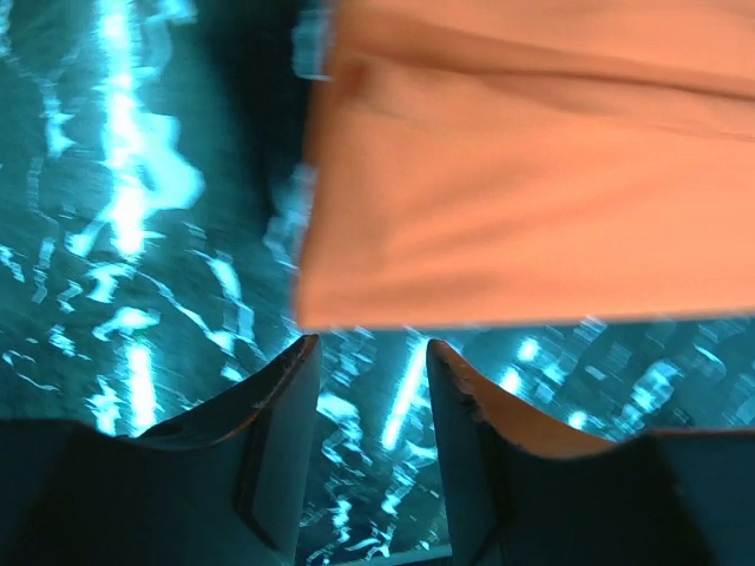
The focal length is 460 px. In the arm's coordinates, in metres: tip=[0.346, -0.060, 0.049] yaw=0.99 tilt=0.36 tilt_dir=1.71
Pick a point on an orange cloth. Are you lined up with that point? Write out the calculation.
Orange cloth: at (540, 159)
Going straight down, the gripper lands at: (351, 288)
Offset right in the image ≈ 0.069 m
Offset up in the image ≈ 0.045 m
Image right, in the arm's axes = (cos(yaw), sin(yaw)) = (cos(0.99), sin(0.99)) = (0.549, 0.836)
Image up, in the arm's axes = (-sin(yaw), cos(yaw)) = (-0.836, 0.549)
Move = offset right * image right + offset up * image up = 0.069 * (0.549, 0.836) + 0.045 * (-0.836, 0.549) = (0.000, 0.082) m
New position = tip + move = (0.346, -0.060) + (0.000, 0.082) = (0.346, 0.022) m
Distance to move = sqrt(0.000^2 + 0.082^2) = 0.082 m
Lined up (within 0.02 m)? 0.082 >= 0.02, so no
